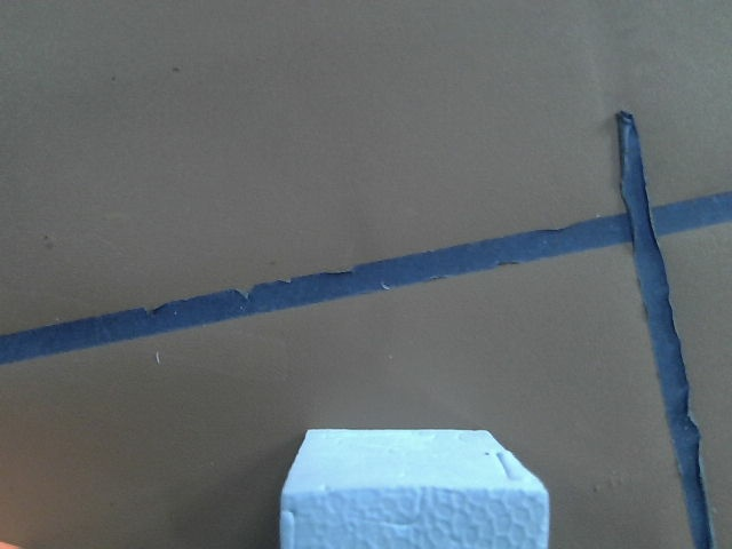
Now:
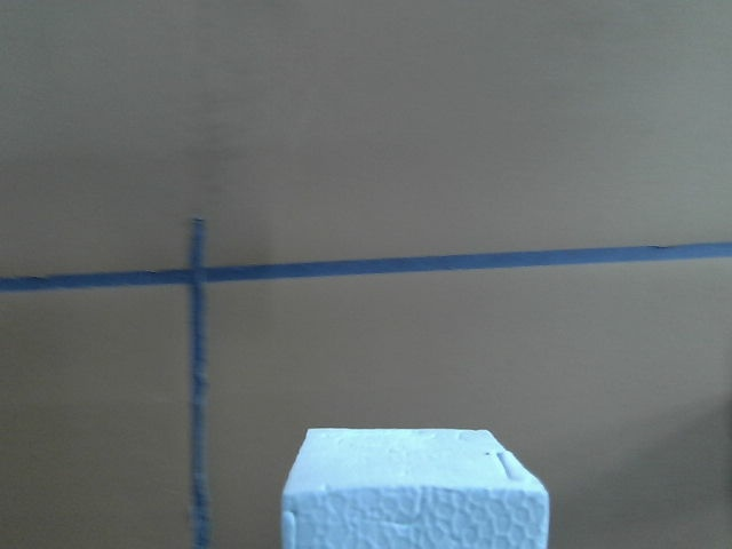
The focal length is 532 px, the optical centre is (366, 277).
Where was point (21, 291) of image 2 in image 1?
[309, 304]
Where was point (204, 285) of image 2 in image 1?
[660, 241]
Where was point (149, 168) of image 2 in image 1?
[524, 36]
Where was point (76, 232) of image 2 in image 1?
[401, 176]
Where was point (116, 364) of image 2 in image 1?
[514, 419]
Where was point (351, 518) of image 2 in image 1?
moved
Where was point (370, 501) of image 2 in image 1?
moved
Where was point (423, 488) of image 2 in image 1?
moved
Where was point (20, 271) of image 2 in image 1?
[302, 266]
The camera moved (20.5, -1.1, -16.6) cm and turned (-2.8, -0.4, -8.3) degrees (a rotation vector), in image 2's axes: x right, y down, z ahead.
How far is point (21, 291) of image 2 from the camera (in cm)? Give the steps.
In image 1: (309, 304)
Lens distortion: small
Corrected for the turn = (309, 304) rotated by (2.8, 0.4, 8.3) degrees = (311, 270)
Shift in x = 311 - 21 = 290 px
Pixels from centre = 311 - 366 = -55 px
Depth = (focal length * move right - pixels from centre * move ahead) / shift = (532 * 20.5 - (-55) * (-16.6)) / 290 = (10906 - 913) / 290 = 9993 / 290 = 34.5 cm
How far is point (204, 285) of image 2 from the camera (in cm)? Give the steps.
In image 1: (660, 241)
Lens distortion: small
Corrected for the turn = (660, 241) rotated by (2.8, 0.4, 8.3) degrees = (670, 258)
Shift in x = 670 - 204 = 466 px
Pixels from centre = 670 - 366 = 304 px
Depth = (focal length * move right - pixels from centre * move ahead) / shift = (532 * 20.5 - 304 * (-16.6)) / 466 = (10906 - (-5046.4)) / 466 = 15952.4 / 466 = 34.2 cm
